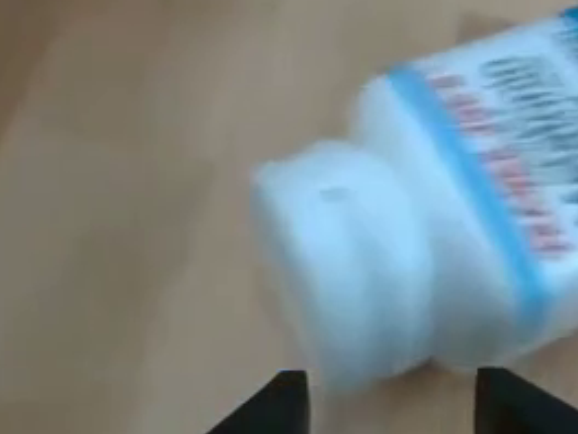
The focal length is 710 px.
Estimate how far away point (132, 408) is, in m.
0.13
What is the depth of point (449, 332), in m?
0.11
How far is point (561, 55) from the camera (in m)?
0.12
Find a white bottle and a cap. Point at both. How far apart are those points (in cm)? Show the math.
White bottle: pixel (565, 163), depth ~ 10.6 cm
Cap: pixel (336, 215), depth ~ 10.1 cm
Difference in the image plane ~ 3.6 cm
Depth difference = 10.6 - 10.1 = 0.5 cm
Distance = sqrt(difference in the image plane**2 + depth difference**2) = sqrt(3.6**2 + 0.5**2) = 3.6 cm
